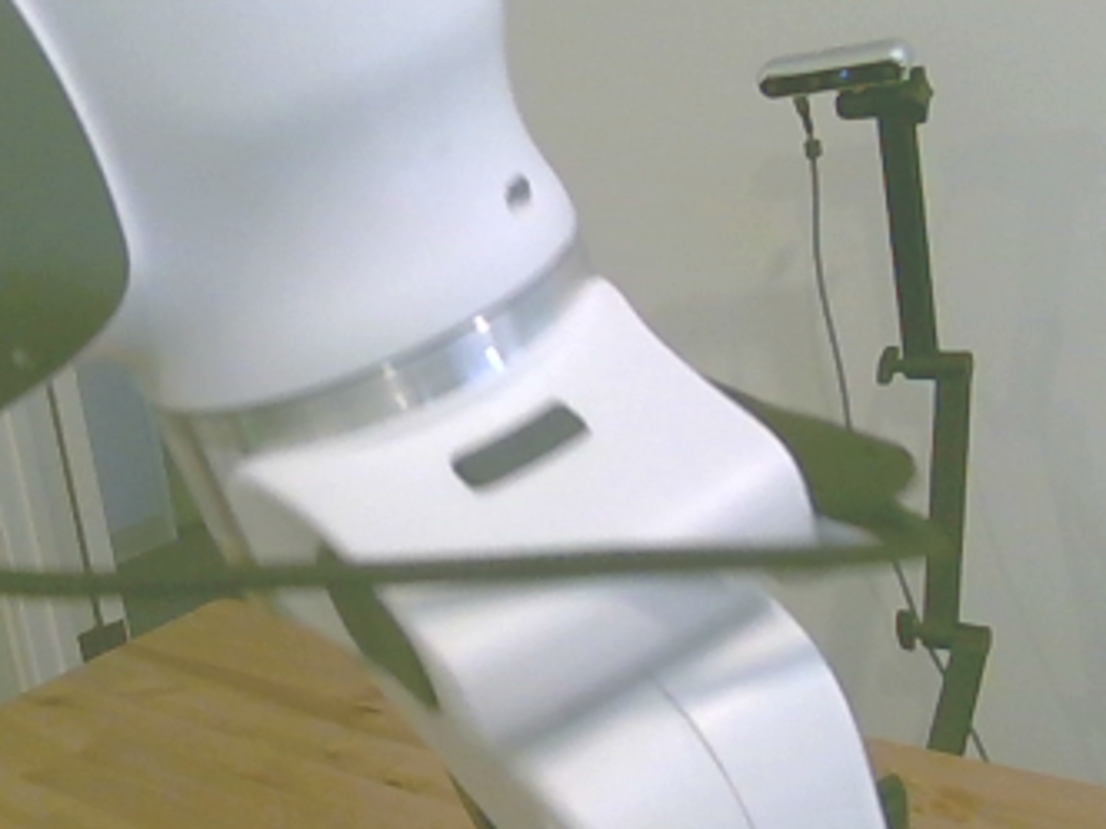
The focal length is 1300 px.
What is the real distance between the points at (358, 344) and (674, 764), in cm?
7.9
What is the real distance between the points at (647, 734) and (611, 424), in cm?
4.7
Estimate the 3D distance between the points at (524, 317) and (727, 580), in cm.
5.6
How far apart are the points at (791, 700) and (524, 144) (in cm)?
10.1
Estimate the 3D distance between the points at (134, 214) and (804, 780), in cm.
12.9
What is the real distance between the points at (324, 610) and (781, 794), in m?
0.08
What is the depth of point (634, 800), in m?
0.18
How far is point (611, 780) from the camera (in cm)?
18.3
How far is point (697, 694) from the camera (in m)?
0.19
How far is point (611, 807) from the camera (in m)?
0.18
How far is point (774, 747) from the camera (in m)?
0.19
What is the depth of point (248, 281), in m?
0.20
